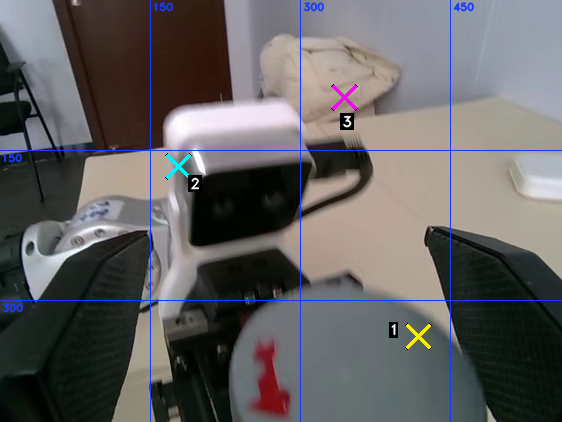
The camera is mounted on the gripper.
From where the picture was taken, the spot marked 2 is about 0.12 meters away.
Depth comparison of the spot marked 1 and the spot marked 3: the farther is the spot marked 3.
